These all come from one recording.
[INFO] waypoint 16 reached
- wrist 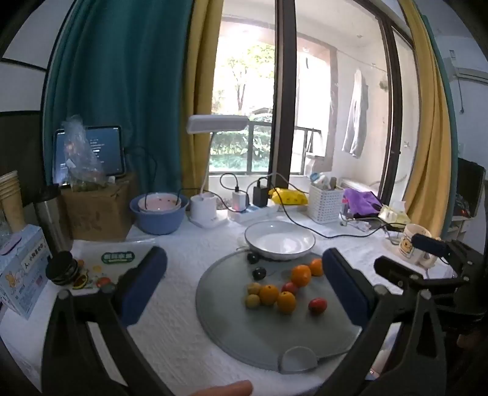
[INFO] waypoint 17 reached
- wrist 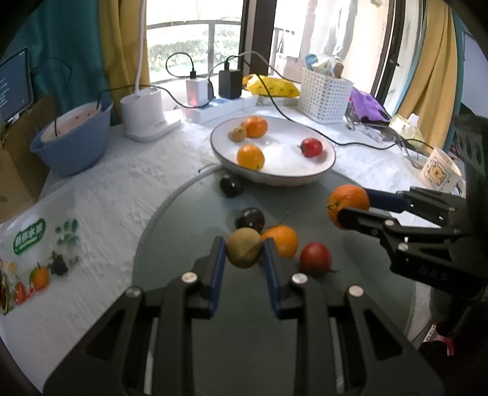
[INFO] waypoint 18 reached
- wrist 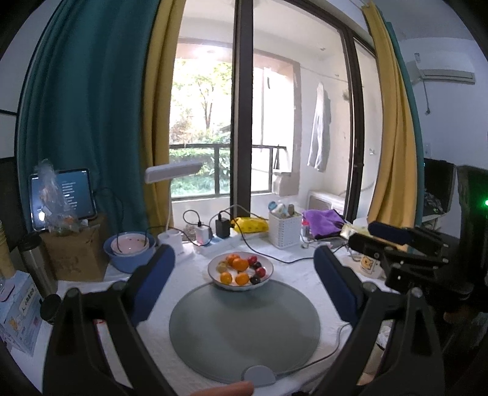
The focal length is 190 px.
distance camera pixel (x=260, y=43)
1.065 meters
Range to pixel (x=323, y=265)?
0.098 meters
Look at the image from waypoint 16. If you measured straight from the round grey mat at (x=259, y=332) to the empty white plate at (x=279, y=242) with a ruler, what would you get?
0.262 meters
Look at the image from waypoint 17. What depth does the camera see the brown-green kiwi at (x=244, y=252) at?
0.114 meters
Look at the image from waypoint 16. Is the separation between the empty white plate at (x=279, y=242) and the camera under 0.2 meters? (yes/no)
no
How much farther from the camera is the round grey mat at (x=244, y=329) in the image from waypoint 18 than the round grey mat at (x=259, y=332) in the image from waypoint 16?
0.081 meters
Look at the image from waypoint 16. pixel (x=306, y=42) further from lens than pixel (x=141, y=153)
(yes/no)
yes
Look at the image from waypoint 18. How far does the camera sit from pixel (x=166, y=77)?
0.421 meters
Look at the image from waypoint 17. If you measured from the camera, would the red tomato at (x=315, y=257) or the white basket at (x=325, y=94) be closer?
the red tomato
